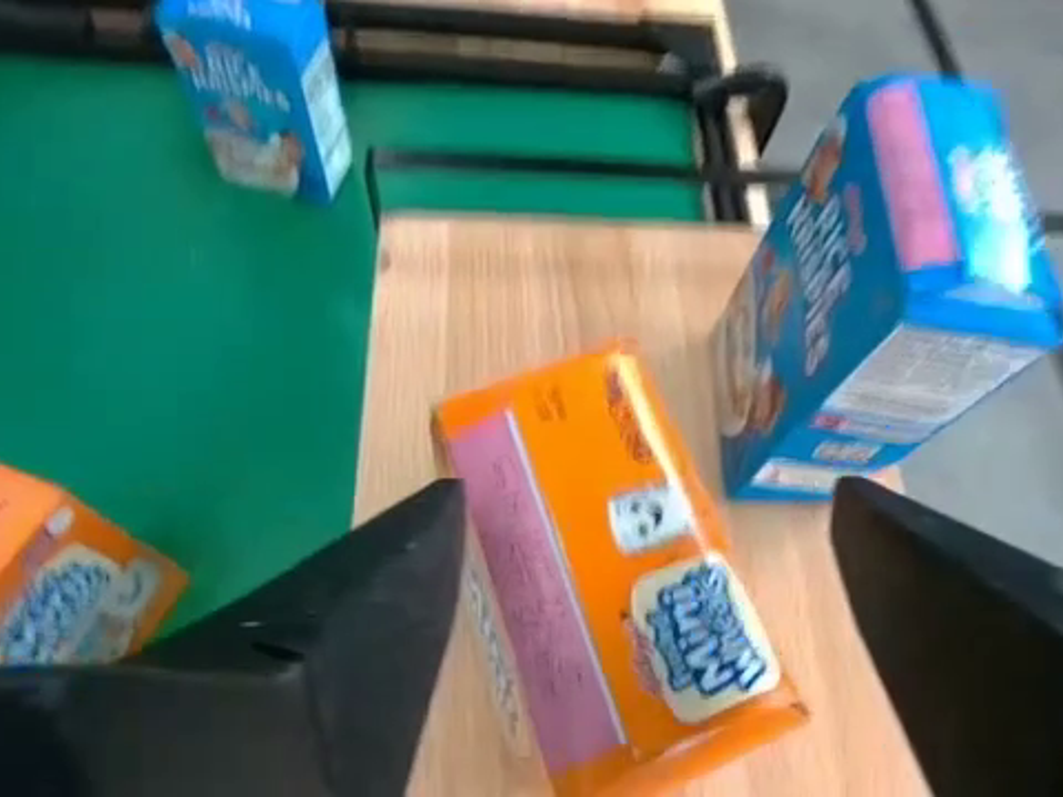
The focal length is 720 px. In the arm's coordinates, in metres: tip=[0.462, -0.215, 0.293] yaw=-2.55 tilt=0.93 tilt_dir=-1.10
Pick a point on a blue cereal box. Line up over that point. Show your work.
Blue cereal box: at (895, 308)
Where the gripper would land: (656, 531)
Offset right in the picture: about 0.057 m
Offset up in the picture: about 0.056 m
Picture right, in the arm's axes = (cos(yaw), sin(yaw)) = (cos(-2.55), sin(-2.55)) = (-0.830, -0.558)
Picture up, in the arm's axes = (-sin(yaw), cos(yaw)) = (0.558, -0.830)
Move = offset right * picture right + offset up * picture up = 0.057 * (-0.830, -0.558) + 0.056 * (0.558, -0.830) = (-0.016, -0.078) m
Goal = tip + move = (0.462, -0.215) + (-0.016, -0.078) = (0.446, -0.293) m
Distance to move = sqrt((-0.016)^2 + (-0.078)^2) = 0.080 m
Lined up to begin with (within 0.02 m)? 0.080 >= 0.02, so no
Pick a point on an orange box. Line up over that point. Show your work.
Orange box: at (29, 585)
Where the gripper would land: (656, 531)
Offset right in the picture: about -0.185 m
Offset up in the picture: about 0.034 m (as if seen from straight overhead; perspective puts the point's pixel below the landing spot)
Picture right, in the arm's axes = (cos(yaw), sin(yaw)) = (cos(-2.55), sin(-2.55)) = (-0.830, -0.558)
Picture up, in the arm's axes = (-sin(yaw), cos(yaw)) = (0.558, -0.830)
Move = offset right * picture right + offset up * picture up = -0.185 * (-0.830, -0.558) + 0.034 * (0.558, -0.830) = (0.173, 0.075) m
Goal = tip + move = (0.462, -0.215) + (0.173, 0.075) = (0.635, -0.140) m
Distance to move = sqrt(0.173^2 + 0.075^2) = 0.189 m
Lined up to begin with (within 0.02 m)? 0.189 >= 0.02, so no
